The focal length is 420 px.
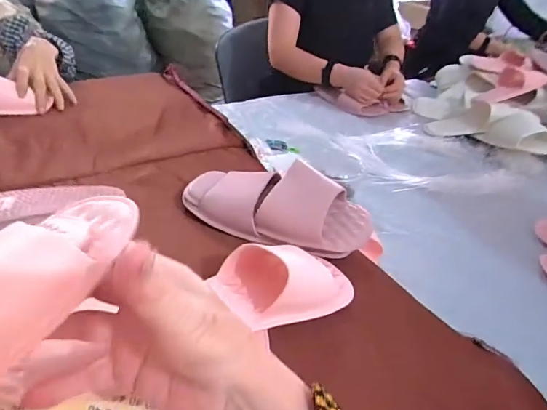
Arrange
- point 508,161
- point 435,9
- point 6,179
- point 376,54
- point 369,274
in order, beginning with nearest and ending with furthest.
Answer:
point 369,274, point 6,179, point 508,161, point 376,54, point 435,9

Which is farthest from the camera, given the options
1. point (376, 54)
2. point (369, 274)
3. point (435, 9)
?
point (435, 9)

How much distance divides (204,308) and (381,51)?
1.504 m

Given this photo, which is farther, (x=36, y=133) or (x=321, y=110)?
(x=321, y=110)

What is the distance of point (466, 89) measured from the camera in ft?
4.225

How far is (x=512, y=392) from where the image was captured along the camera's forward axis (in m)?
0.363

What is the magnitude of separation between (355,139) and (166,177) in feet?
1.709

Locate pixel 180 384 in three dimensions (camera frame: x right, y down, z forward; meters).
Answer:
(-0.052, 0.100, 0.232)

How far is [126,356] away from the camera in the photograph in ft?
0.815

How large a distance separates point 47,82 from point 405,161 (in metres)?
0.740

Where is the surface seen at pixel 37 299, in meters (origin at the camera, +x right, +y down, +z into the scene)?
(-0.119, 0.048, 0.211)

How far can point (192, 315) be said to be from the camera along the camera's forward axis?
0.213 meters

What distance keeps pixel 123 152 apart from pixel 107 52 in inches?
83.18

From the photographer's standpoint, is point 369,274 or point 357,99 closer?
point 369,274

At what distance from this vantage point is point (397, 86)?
1243mm

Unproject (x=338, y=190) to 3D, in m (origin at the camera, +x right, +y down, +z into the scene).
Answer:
(0.079, -0.017, 0.509)

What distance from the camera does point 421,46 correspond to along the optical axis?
2.053m

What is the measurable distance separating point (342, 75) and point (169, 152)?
704 mm

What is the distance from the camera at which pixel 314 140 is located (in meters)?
0.989

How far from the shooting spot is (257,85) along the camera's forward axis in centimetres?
145.2

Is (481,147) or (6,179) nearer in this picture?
(6,179)

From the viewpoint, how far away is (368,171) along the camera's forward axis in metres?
0.884

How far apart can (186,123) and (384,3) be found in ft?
3.502
